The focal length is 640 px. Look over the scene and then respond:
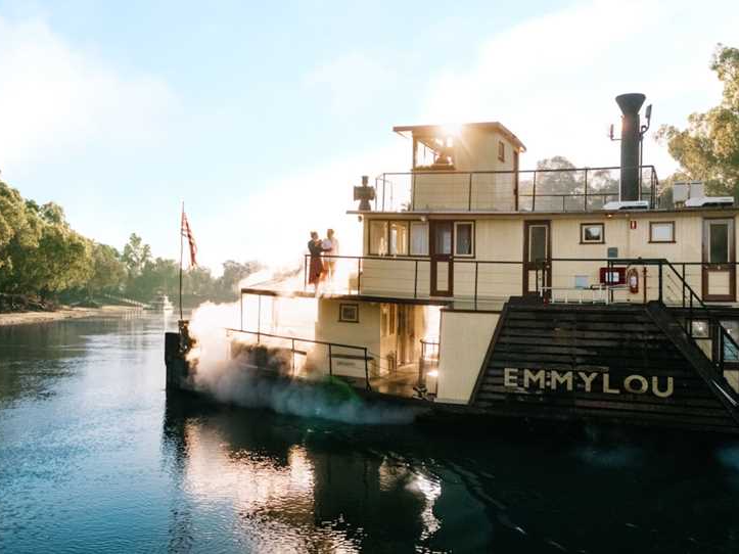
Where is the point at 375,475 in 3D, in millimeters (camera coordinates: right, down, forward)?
(149, 4731, 15195)

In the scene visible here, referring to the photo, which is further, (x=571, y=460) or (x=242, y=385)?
(x=242, y=385)

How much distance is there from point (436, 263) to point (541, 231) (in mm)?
3227

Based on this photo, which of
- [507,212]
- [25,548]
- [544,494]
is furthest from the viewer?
[507,212]

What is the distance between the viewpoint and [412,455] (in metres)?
16.6

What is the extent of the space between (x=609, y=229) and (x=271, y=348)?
11551 mm

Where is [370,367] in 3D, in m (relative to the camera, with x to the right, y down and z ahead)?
(0.04, 2.78, 19.60)

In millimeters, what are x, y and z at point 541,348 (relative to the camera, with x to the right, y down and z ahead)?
(4119, 1703, 15237)

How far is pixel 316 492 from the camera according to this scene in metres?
14.3

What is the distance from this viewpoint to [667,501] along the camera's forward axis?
44.6ft

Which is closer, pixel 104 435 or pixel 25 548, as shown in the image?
pixel 25 548

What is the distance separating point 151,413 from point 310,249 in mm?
8782

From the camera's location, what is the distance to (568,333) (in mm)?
15047

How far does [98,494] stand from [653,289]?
15.0 m

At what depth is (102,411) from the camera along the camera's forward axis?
77.6 feet

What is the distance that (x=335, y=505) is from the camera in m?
13.5

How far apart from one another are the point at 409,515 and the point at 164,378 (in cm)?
2171

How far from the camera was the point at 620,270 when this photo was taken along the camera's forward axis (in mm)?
15235

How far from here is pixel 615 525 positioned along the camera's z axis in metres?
12.4

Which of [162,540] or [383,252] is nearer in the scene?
[162,540]

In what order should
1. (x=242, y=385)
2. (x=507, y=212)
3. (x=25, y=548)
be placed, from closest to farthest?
(x=25, y=548) < (x=507, y=212) < (x=242, y=385)

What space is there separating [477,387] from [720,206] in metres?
8.58

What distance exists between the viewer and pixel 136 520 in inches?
506
